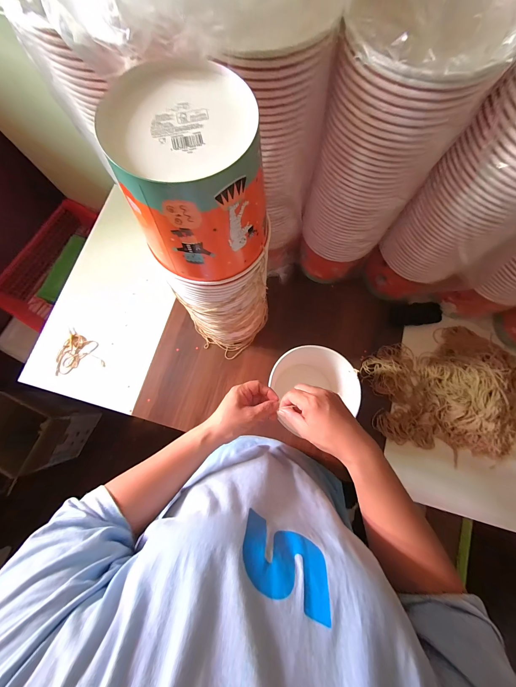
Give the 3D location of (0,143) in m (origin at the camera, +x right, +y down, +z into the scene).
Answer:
(-0.804, -0.626, 0.782)

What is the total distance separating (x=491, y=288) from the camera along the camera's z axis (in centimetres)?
44.6

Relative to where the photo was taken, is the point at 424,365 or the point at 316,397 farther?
the point at 424,365

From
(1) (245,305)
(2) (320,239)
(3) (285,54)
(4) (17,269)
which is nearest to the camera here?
(3) (285,54)

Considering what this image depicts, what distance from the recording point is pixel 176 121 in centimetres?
21.6

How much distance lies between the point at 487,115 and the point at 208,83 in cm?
28.2

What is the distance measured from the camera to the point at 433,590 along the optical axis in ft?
0.87

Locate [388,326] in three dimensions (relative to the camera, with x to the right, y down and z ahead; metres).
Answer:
(0.316, -0.042, 0.608)

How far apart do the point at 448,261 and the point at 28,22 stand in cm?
58.0

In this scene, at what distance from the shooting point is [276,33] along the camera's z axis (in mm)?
221

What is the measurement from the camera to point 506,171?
26.7 cm

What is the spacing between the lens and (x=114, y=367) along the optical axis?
1.935 feet

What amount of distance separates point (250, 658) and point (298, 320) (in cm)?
54.2

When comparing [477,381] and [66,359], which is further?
[66,359]

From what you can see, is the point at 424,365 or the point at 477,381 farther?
the point at 424,365

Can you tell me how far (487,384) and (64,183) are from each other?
145.4 cm

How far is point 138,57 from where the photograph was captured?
221mm

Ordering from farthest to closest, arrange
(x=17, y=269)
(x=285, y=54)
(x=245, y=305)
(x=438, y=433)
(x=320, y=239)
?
1. (x=17, y=269)
2. (x=438, y=433)
3. (x=320, y=239)
4. (x=245, y=305)
5. (x=285, y=54)

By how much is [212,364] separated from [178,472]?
279 millimetres

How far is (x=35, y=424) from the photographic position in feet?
3.48

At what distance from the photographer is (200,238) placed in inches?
10.73

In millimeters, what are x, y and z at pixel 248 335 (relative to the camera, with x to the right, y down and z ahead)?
(-22, -19, 580)

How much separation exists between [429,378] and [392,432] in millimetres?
148
